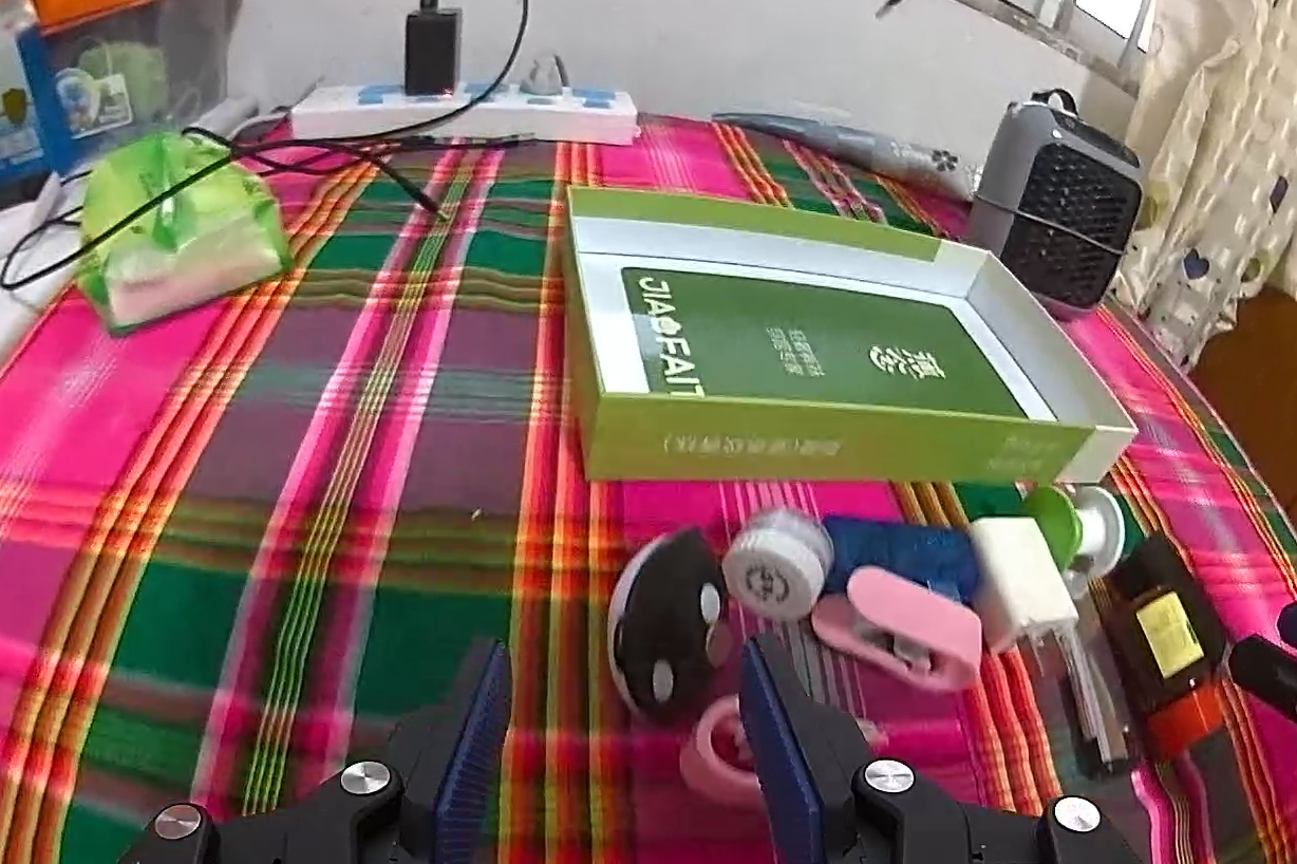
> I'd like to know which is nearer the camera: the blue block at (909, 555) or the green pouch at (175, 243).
The blue block.
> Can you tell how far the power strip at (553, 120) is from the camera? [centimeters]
Around 40.6 centimeters.
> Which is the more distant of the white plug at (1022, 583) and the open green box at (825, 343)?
The open green box.
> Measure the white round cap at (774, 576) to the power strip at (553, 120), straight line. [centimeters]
Around 38.0 centimeters.
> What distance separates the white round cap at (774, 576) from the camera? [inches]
Around 6.4 inches.
